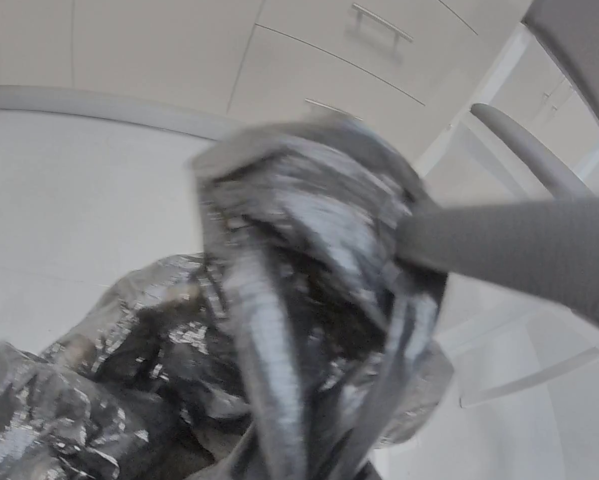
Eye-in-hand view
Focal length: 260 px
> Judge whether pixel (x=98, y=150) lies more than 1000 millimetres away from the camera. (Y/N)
N.
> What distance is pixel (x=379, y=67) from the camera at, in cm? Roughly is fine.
About 52 centimetres from the camera.
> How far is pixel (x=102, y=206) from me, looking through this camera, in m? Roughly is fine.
Maybe 0.43 metres.
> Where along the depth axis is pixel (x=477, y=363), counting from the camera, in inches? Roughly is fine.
Depth: 24 inches.
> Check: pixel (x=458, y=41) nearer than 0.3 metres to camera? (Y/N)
N.
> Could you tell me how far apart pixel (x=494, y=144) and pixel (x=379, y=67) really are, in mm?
I'd say 345 millimetres.
